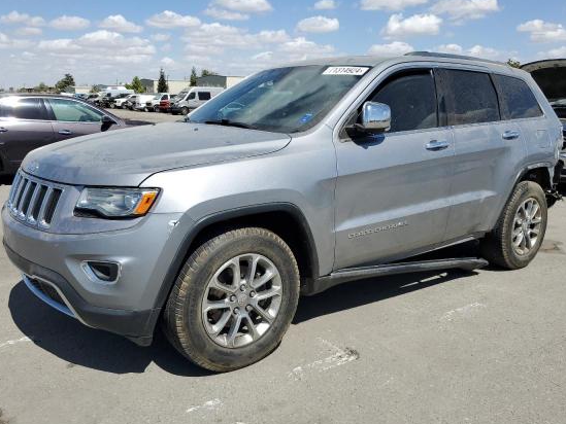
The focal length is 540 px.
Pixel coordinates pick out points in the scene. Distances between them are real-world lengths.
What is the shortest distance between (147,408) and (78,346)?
0.87 metres

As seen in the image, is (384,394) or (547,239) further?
(547,239)

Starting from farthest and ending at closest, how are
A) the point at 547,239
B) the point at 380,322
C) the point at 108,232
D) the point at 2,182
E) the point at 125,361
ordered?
the point at 2,182, the point at 547,239, the point at 380,322, the point at 125,361, the point at 108,232

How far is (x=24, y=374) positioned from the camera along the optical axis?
3.02 metres

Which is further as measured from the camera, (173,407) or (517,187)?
(517,187)

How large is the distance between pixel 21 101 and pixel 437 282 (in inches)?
294

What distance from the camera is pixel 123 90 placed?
64.5 metres

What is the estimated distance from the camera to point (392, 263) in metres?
4.03

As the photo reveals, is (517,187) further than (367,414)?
Yes

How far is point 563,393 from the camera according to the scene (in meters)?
2.97

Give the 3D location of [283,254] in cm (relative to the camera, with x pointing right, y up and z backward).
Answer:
(0, -25, -313)

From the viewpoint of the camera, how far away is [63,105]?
931cm

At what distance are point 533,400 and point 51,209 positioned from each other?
9.05 ft

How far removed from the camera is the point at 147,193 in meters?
2.66

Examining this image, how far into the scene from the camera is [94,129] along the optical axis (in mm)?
9392

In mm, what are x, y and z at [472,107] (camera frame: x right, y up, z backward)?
(1530, 844, -4440)

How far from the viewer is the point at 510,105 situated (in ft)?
15.9

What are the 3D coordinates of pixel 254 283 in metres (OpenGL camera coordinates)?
(-0.16, -0.41, -3.07)

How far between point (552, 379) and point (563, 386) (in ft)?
0.28

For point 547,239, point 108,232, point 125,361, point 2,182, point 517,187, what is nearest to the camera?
point 108,232

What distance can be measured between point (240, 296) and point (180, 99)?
37383 millimetres

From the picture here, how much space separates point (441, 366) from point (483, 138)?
2006 millimetres

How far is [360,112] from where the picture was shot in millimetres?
3500
